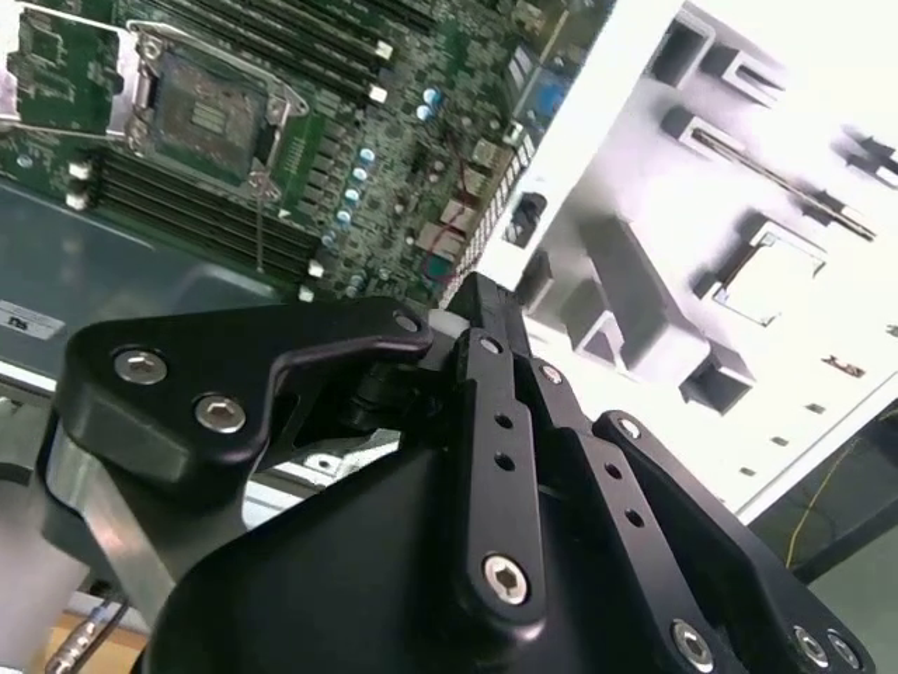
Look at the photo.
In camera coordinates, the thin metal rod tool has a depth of 0.314 m.
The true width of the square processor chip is 0.060 m.
